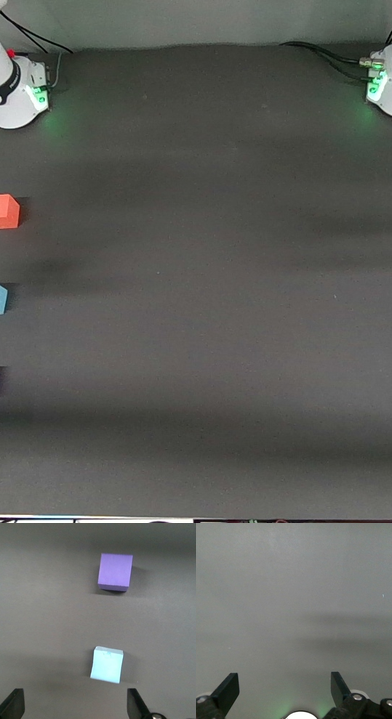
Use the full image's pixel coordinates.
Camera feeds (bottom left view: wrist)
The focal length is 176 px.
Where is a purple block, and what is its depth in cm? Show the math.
Location: (114, 572)
Edges: (99, 570), (130, 573)
Size in pixels = sqrt((130 - 99)^2 + (573 - 570)^2) = 31 px
Physical size: about 6.2 cm
Distance = focal length * physical size / size in pixels = 176 * 6.2 / 31 = 35.2 cm
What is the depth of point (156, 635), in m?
0.392
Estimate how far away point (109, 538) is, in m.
0.399
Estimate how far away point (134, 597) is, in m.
0.396
